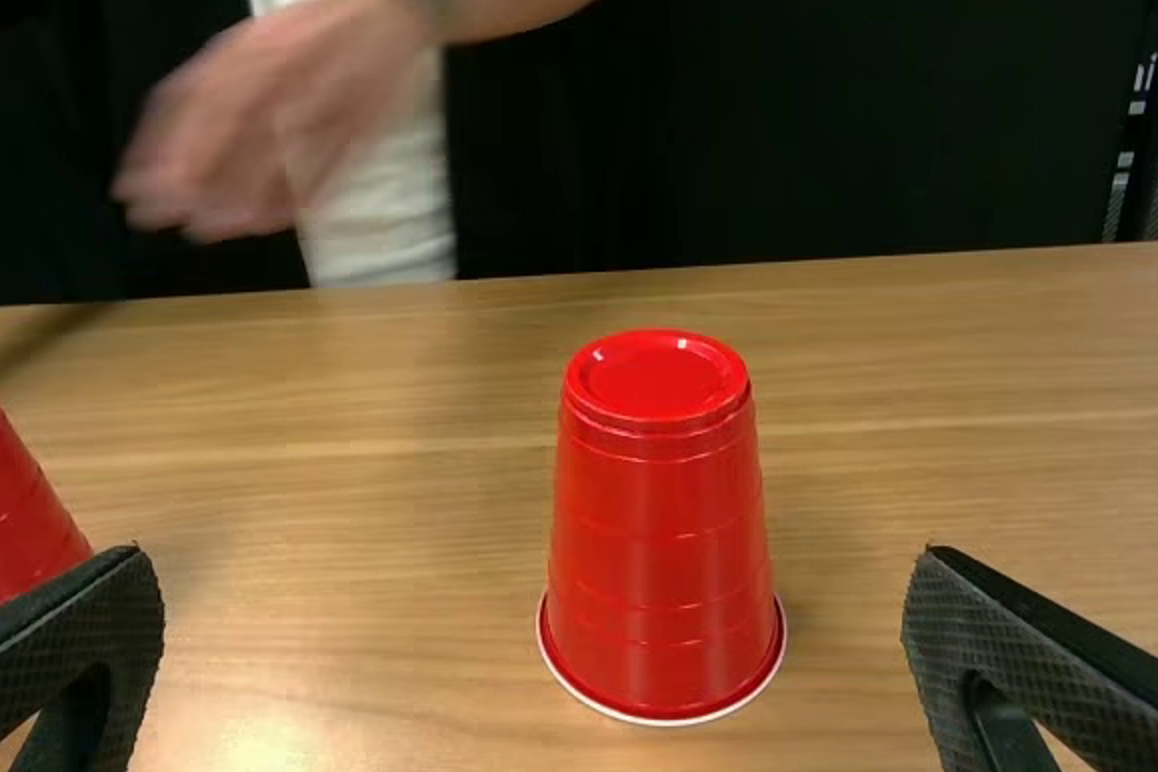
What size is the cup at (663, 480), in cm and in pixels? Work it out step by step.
Real size ≈ 13.8 cm
Edges: (663, 331), (663, 725)
Size in the image = 725 − 331 = 394 px
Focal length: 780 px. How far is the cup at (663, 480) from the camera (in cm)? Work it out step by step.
Distance = focal length × real size ÷ size in the image = 780 × 13.8 ÷ 394 = 27.3 cm
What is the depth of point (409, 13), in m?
0.392
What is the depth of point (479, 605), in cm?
32.6
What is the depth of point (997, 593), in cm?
7.7
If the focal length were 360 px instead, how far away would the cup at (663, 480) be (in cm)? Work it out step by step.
Distance = focal length × real size ÷ size in the image = 360 × 13.8 ÷ 394 = 12.6 cm
